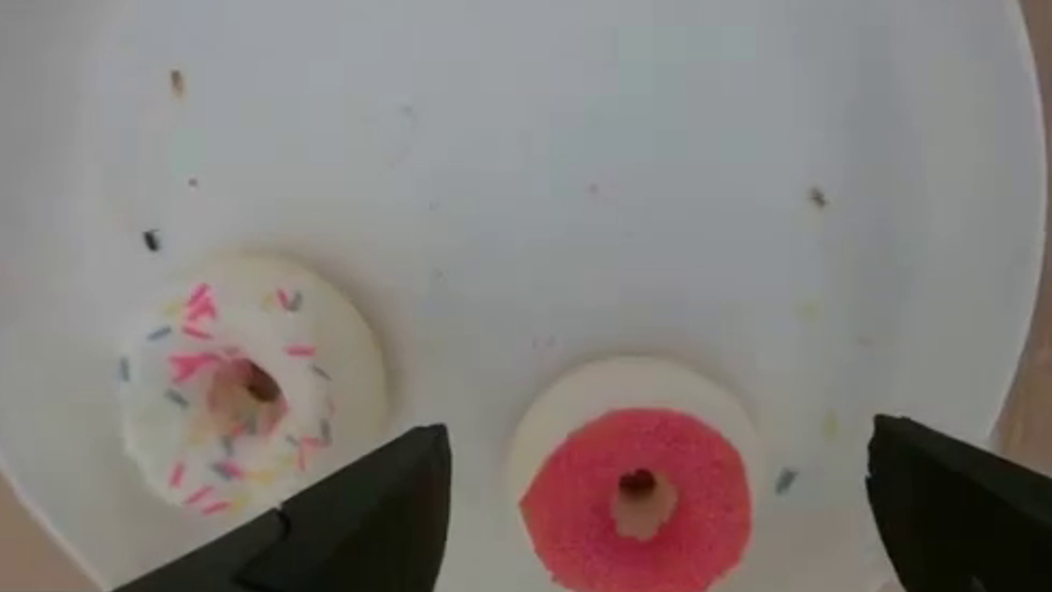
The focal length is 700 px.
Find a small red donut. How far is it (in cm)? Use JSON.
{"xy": [636, 507], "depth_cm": 12.6}
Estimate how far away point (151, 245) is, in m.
0.136
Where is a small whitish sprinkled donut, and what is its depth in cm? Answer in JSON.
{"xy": [232, 378], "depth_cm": 12.8}
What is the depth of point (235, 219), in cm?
13.6
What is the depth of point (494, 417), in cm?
14.3
